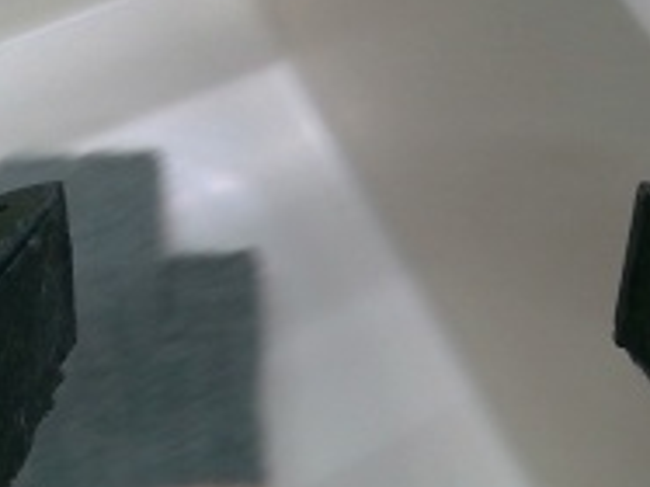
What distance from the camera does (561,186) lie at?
0.172 meters

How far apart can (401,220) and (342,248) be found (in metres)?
0.022

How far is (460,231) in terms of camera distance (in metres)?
0.211

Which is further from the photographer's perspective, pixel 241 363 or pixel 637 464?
pixel 241 363

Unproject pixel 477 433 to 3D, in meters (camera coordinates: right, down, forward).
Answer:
(0.045, 0.056, 0.235)

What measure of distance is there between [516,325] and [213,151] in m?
0.109

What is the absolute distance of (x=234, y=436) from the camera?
0.224 meters

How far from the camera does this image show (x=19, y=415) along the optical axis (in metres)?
0.082

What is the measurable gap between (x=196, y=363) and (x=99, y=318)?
0.032m

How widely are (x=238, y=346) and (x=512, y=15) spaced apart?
12.5cm

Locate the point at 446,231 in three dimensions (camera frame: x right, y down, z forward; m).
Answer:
(0.034, -0.004, 0.217)

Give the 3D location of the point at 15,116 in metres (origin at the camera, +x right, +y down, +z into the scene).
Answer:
(-0.101, -0.041, 0.239)

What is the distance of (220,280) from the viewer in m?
0.235

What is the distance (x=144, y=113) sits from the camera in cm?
24.6

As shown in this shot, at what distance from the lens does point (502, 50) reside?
16.9 centimetres

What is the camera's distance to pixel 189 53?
0.835 ft

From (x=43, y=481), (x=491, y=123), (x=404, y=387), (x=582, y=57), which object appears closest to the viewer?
(x=582, y=57)

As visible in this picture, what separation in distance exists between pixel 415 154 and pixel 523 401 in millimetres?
75

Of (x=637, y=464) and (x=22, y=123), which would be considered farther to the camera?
(x=22, y=123)

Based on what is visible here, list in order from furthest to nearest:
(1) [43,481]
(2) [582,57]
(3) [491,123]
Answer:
(1) [43,481], (3) [491,123], (2) [582,57]

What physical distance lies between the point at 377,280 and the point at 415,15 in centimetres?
8.7

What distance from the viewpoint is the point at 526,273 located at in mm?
195
